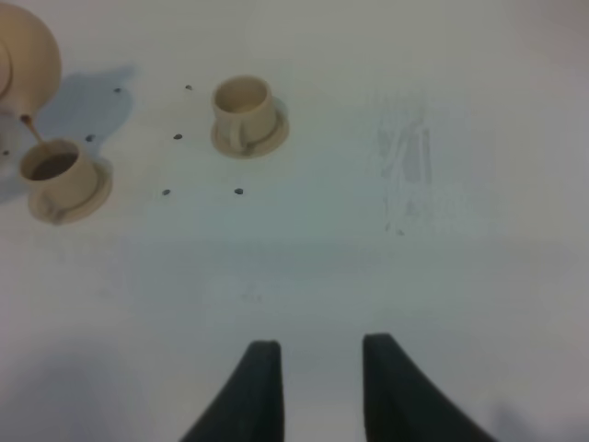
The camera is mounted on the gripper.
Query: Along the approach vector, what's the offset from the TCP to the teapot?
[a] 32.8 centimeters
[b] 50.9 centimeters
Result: a
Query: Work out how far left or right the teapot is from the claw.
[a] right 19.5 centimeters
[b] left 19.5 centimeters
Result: b
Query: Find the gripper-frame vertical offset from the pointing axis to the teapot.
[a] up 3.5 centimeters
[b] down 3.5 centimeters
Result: a
